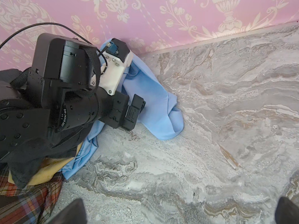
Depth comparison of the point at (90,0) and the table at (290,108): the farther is the point at (90,0).
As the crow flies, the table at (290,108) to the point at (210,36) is 292 mm.
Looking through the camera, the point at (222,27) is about 502 mm away.
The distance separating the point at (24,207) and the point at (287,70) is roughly 587 mm.
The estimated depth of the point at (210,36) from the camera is 530 mm.
